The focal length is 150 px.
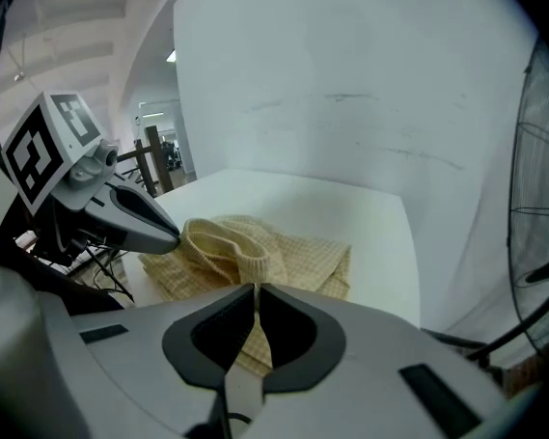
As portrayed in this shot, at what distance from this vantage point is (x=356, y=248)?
243 mm

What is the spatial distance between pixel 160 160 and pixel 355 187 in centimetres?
231.3

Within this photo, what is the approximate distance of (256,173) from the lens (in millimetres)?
629

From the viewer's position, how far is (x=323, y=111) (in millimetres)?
403

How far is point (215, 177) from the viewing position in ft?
2.074

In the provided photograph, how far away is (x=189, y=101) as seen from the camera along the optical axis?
0.680 m

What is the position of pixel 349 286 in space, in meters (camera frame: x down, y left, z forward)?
(0.094, -0.106, 0.187)

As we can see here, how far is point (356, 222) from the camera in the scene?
12.04 inches

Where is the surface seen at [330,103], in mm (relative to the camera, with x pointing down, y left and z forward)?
(-369, -189, 379)

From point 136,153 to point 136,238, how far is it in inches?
86.84

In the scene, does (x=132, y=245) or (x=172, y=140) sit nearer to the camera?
(x=132, y=245)

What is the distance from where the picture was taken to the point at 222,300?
0.267 feet

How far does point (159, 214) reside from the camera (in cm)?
14.7

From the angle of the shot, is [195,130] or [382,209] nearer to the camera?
[382,209]

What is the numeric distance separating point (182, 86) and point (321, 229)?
1.202 meters

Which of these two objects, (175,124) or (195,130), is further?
(175,124)

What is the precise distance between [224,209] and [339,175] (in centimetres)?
40.7

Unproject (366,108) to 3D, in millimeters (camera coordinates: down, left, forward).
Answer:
(-326, -284, 334)

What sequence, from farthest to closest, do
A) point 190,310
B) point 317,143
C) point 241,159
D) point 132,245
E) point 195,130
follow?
point 195,130 > point 241,159 > point 317,143 > point 132,245 > point 190,310

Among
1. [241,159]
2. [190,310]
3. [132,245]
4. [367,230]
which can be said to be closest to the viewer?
[190,310]

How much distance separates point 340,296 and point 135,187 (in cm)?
29.3

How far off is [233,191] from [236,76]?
0.542 m

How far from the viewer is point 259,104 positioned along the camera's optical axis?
19.65 inches
